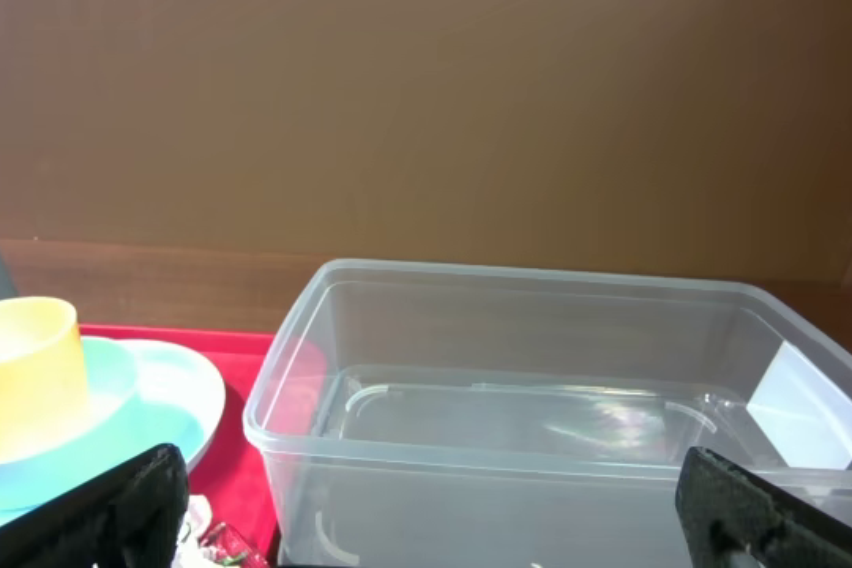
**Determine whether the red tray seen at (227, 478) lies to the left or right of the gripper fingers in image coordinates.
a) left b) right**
a

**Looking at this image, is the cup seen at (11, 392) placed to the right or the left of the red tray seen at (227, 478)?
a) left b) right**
a

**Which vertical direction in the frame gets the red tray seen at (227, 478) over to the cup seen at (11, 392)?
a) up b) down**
a

